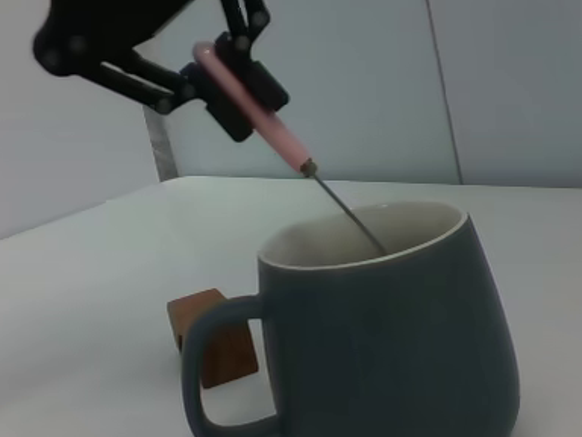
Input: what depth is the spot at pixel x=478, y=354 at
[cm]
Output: Around 32.4 cm.
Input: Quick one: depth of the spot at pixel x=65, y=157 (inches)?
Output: Around 37.4 in.
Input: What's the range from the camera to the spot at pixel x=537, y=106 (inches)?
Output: Around 25.8 in.
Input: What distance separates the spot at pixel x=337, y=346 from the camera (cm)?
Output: Around 31.7 cm.
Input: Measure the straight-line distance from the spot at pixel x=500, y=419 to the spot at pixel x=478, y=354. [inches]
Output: Around 1.1 in.
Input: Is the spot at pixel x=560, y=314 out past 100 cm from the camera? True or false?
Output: False.
